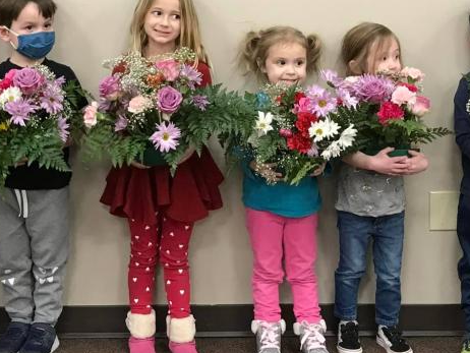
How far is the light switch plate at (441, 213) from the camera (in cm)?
315.6
